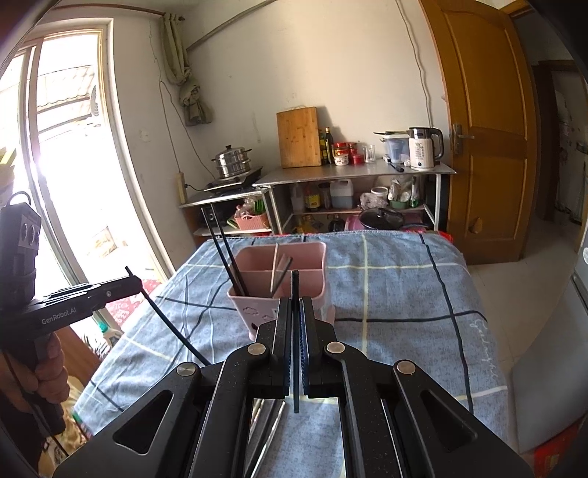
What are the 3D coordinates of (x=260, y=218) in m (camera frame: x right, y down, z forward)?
(-0.207, -0.183, 1.445)

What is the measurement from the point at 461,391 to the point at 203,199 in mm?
1627

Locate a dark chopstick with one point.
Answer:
(295, 331)

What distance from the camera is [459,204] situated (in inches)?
44.47

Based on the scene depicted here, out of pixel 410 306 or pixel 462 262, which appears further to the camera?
pixel 462 262

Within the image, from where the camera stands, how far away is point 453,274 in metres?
0.40

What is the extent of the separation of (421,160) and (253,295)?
1.12m

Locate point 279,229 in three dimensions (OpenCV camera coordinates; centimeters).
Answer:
(-8.3, -11.2, 148.9)

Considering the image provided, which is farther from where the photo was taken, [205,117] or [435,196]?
[205,117]

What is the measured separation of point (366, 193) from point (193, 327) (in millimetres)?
1424

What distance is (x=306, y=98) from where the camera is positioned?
1.39 metres

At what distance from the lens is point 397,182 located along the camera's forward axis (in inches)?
50.99

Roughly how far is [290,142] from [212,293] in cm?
136.1

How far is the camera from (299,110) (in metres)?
1.41

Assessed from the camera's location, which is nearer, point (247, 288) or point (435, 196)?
point (247, 288)

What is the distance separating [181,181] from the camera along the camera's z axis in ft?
4.85

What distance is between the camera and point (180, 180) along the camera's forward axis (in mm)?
1479

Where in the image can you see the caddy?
[283, 291]

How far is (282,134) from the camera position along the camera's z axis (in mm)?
1533
